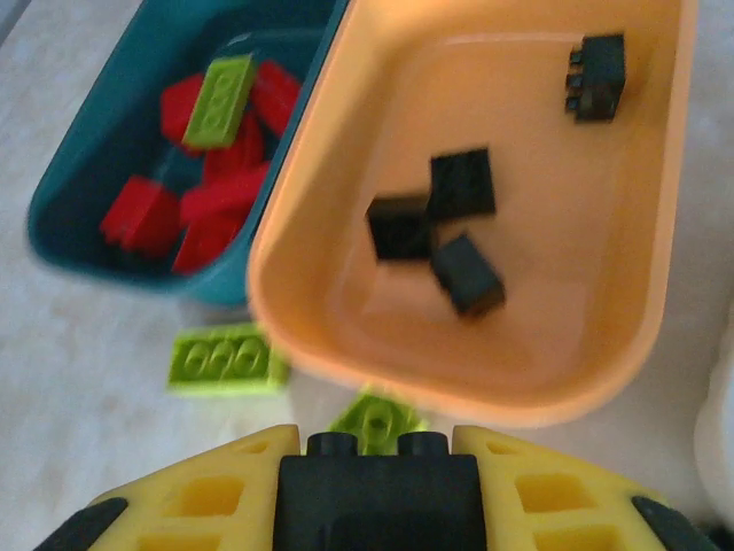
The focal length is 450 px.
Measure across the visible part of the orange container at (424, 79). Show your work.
True size ≈ 16.3 cm
Edges: (280, 174), (674, 221)
Apparent size = sqrt((674 - 280)^2 + (221 - 174)^2) = 397 px
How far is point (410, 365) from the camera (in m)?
0.227
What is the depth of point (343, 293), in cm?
25.2
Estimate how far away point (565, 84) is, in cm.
24.9
